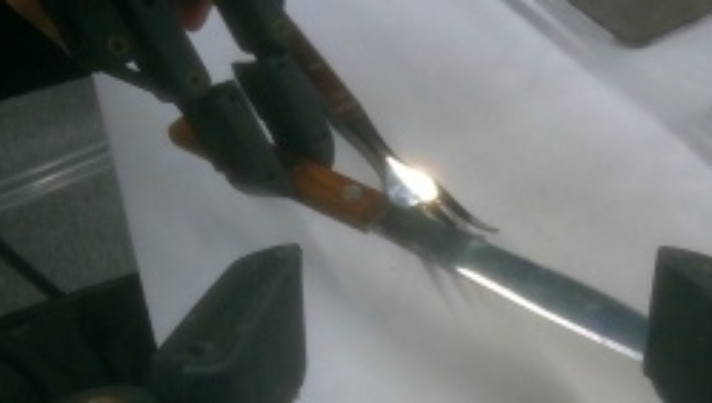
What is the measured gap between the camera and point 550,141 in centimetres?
26.0

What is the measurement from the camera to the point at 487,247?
173mm

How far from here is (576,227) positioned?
228mm

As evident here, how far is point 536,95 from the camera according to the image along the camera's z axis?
280 millimetres

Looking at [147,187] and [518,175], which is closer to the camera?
[518,175]

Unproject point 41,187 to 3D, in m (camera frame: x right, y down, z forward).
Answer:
(-0.626, -0.025, 1.320)

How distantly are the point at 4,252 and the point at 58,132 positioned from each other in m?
0.33

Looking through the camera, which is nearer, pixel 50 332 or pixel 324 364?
pixel 324 364

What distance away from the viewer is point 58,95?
4.979ft

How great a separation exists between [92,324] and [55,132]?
48.44 inches

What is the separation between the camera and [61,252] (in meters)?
1.19

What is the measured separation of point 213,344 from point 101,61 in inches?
5.03

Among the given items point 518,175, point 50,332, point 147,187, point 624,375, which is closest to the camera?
point 624,375

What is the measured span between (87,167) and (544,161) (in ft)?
4.09

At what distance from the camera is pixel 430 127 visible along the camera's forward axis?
0.912 feet

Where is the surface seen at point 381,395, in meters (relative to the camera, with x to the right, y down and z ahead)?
(0.009, 0.063, 0.197)

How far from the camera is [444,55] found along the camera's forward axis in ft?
1.02

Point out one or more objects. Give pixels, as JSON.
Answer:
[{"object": "knife blade", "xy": [536, 295]}]
